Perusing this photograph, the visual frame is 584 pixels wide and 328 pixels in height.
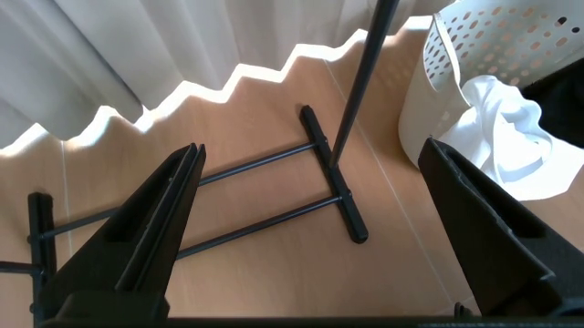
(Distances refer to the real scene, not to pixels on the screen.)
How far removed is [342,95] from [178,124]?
1.641 feet

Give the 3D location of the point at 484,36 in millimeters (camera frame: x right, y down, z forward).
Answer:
(480, -309, 732)

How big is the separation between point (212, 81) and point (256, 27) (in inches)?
7.93

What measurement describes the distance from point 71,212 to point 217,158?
0.407m

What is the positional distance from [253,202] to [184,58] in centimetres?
42.0

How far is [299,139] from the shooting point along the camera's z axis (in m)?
0.865

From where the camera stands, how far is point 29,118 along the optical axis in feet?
2.421

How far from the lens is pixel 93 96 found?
0.790m

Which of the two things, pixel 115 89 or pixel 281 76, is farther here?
pixel 281 76

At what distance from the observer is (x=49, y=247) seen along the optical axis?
74.6 cm

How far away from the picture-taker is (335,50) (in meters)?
0.957

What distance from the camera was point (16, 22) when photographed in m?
0.581

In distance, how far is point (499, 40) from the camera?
0.736 meters

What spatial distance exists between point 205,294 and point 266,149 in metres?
0.403

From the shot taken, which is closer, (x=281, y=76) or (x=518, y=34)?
(x=518, y=34)

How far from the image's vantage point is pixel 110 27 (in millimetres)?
626

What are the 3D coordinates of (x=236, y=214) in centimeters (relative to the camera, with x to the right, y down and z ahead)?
(-13.6, 13.6, 78.4)

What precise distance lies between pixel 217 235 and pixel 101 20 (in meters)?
0.537

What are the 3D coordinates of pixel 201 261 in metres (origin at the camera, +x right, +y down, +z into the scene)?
(-0.217, 0.247, 0.741)

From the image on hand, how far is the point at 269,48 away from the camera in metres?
0.855
